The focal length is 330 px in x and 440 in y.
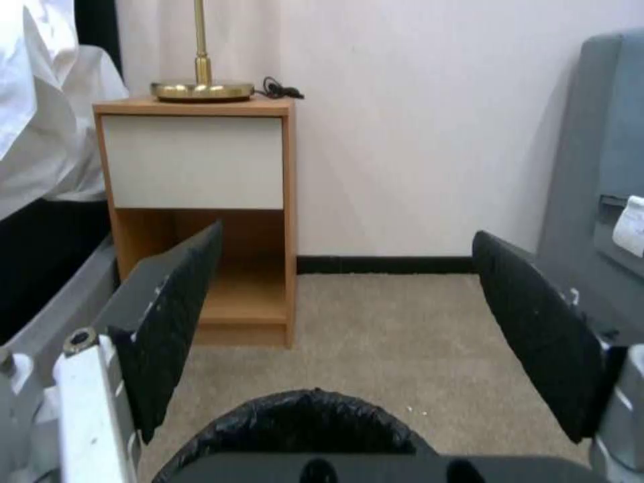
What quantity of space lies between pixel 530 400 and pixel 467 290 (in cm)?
37.2

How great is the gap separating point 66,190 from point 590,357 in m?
0.812

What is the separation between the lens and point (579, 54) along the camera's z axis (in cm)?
95.3

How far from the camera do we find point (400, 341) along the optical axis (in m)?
0.845

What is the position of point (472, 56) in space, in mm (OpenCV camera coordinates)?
(441, -404, 953)

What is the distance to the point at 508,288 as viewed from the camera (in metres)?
0.116

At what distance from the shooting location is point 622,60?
2.698ft

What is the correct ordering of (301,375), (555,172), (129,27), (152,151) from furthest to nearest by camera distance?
1. (555,172)
2. (129,27)
3. (301,375)
4. (152,151)

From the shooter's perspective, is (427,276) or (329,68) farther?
(427,276)

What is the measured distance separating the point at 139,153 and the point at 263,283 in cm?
39.8

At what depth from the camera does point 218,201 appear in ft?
2.312

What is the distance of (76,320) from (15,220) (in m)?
0.160

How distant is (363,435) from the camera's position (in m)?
0.326

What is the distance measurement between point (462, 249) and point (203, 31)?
913 millimetres

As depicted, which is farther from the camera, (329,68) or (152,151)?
(329,68)

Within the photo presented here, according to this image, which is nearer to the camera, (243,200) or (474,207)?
(243,200)

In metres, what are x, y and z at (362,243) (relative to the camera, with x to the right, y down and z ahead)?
(0.135, 0.006, 1.091)

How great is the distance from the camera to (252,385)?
28.26 inches

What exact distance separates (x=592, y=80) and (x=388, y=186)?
584 mm

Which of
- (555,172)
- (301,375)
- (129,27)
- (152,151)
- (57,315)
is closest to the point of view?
(57,315)

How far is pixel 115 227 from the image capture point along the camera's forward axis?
2.325ft

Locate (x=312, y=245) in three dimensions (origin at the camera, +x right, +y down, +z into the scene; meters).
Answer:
(-0.032, 0.013, 1.089)

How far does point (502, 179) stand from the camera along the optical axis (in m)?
1.049
